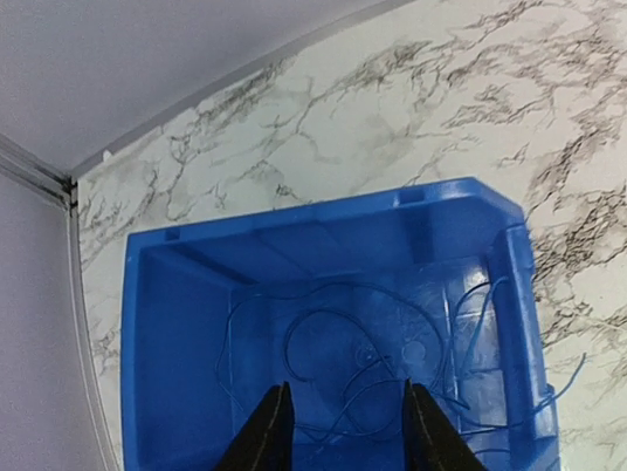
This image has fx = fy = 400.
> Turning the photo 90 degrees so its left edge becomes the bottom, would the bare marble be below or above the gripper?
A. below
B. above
B
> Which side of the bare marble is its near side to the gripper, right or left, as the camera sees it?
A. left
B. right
A
